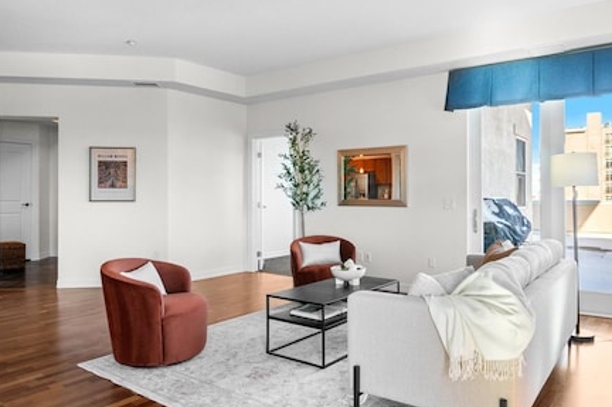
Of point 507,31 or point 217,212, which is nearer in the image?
point 507,31

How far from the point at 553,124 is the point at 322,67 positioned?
288 cm

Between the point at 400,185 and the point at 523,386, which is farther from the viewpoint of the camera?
the point at 400,185

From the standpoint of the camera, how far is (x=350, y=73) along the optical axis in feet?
19.3

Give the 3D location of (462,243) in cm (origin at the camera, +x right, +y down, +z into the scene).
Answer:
(179, 45, 538)

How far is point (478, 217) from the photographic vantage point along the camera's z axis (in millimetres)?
5413

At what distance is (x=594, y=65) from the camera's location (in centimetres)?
434

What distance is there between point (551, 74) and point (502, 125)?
0.91 metres

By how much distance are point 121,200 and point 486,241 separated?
474cm

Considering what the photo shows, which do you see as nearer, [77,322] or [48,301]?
[77,322]

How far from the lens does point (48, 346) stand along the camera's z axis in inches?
163

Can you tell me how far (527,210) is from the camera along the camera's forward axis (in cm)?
506

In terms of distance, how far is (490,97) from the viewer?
5021 millimetres

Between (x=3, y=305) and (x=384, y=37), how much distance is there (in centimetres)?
512

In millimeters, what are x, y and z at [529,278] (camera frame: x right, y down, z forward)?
(1286, 432, 2691)

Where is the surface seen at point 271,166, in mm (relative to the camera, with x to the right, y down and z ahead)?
(-614, -679, 8973)

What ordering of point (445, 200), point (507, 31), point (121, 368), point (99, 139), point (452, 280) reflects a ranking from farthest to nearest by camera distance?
point (99, 139)
point (445, 200)
point (507, 31)
point (121, 368)
point (452, 280)

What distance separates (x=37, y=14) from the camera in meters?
4.85

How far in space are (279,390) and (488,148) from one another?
12.4ft

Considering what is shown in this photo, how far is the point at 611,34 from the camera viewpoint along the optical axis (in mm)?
4063

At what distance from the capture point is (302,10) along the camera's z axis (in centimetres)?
453

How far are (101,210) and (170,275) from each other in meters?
3.01

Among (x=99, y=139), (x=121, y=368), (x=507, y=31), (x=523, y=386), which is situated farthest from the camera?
(x=99, y=139)
